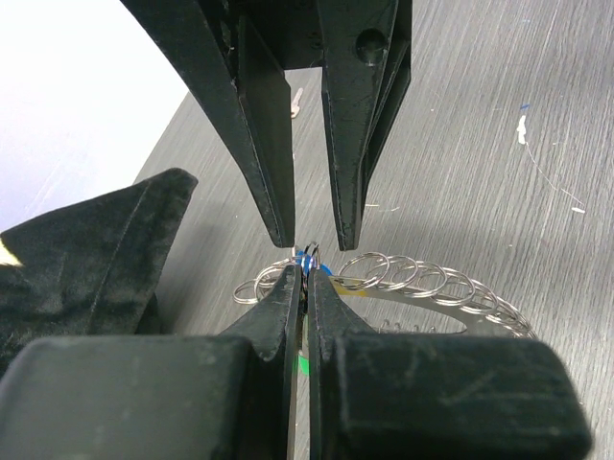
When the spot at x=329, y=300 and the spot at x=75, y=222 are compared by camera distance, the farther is the spot at x=75, y=222.
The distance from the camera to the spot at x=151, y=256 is 13.6 inches.
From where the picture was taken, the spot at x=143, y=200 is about 14.0 inches away.
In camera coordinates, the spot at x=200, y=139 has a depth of 23.0 inches.
